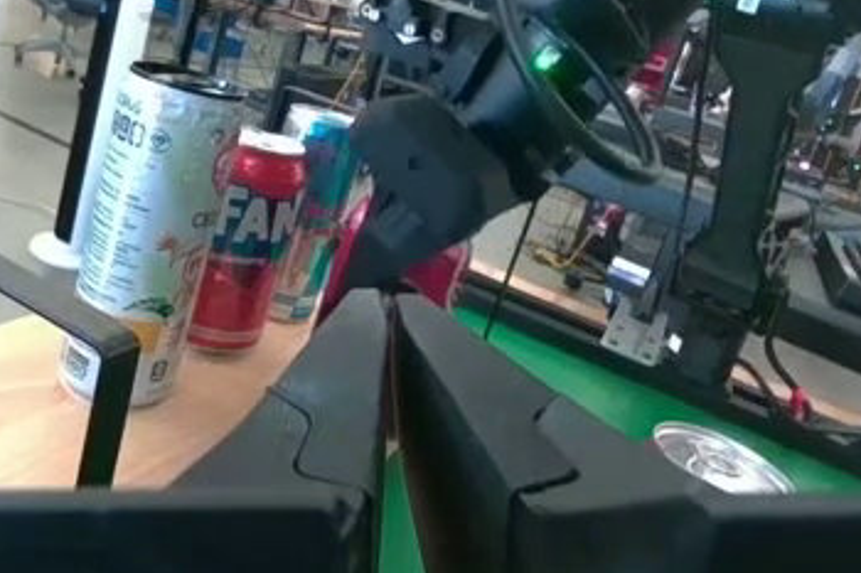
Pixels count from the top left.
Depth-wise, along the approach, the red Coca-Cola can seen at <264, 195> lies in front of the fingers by twelve inches.
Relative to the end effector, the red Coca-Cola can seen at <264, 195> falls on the left.
